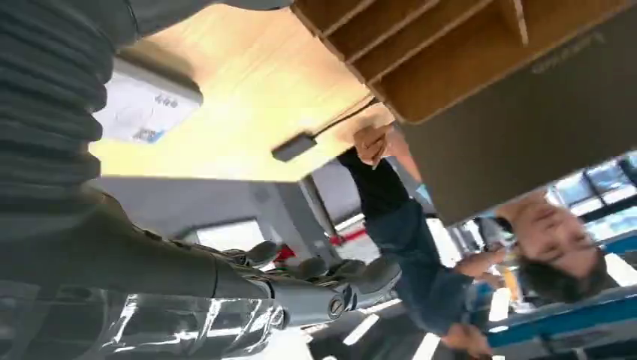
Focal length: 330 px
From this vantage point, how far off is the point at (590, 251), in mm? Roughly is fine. Seen from the camera, the point at (590, 251) lies at a depth of 737 mm.
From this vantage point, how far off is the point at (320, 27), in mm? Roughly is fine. Seen from the camera, the point at (320, 27) lies at a depth of 191 mm.
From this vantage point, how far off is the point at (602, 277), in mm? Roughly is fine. Seen from the camera, the point at (602, 277) lies at a depth of 723 mm.
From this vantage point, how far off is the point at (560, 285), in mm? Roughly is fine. Seen from the camera, the point at (560, 285) lies at a depth of 746 mm.
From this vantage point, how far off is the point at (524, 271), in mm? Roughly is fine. Seen from the camera, the point at (524, 271) lies at a depth of 818 mm.
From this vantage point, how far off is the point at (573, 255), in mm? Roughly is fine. Seen from the camera, the point at (573, 255) lies at a depth of 744 mm.
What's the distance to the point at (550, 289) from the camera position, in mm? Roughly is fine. The camera sees the point at (550, 289) at a depth of 756 mm.
